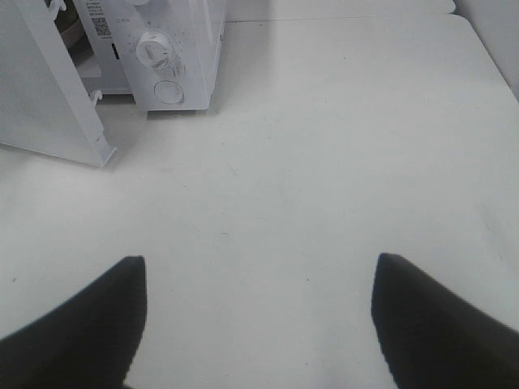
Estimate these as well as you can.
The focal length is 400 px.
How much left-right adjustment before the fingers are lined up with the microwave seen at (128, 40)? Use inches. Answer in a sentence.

The side-to-side move that centers the gripper on the microwave seen at (128, 40) is 5.3 inches left.

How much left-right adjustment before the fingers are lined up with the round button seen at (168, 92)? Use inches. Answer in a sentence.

The side-to-side move that centers the gripper on the round button seen at (168, 92) is 4.1 inches left.

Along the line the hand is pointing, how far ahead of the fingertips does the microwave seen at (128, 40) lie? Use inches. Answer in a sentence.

In the pointing direction, the distance still to close between the jaws and the microwave seen at (128, 40) is 14.7 inches.

